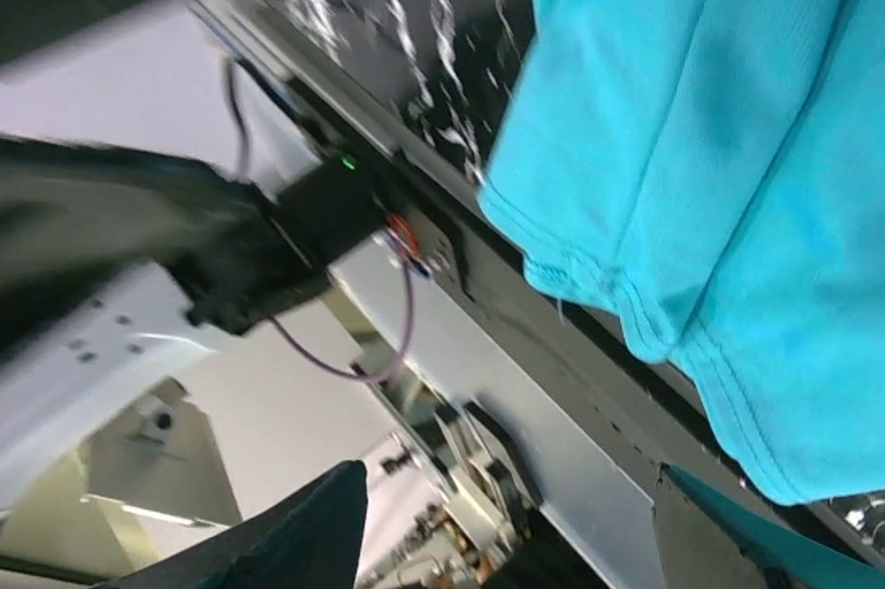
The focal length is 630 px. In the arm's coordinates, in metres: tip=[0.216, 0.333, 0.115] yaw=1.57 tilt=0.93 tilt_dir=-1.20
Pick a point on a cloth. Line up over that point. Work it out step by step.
Cloth: pixel (777, 179)
Going straight down, the gripper lands at: (787, 250)
Offset right in the image ~ -0.012 m
Offset up in the image ~ 0.019 m
Image right, in the arm's axes = (cos(yaw), sin(yaw)) = (cos(1.57), sin(1.57)) = (0.001, 1.000)
Image up, in the arm's axes = (-sin(yaw), cos(yaw)) = (-1.000, 0.001)
Move = offset right * image right + offset up * image up = -0.012 * (0.001, 1.000) + 0.019 * (-1.000, 0.001) = (-0.019, -0.012) m
New position = tip + move = (0.216, 0.333) + (-0.019, -0.012) = (0.197, 0.321) m
Distance to move = sqrt((-0.019)**2 + (-0.012)**2) = 0.022 m
Lined up to begin with (within 0.02 m)? 0.022 >= 0.02, so no
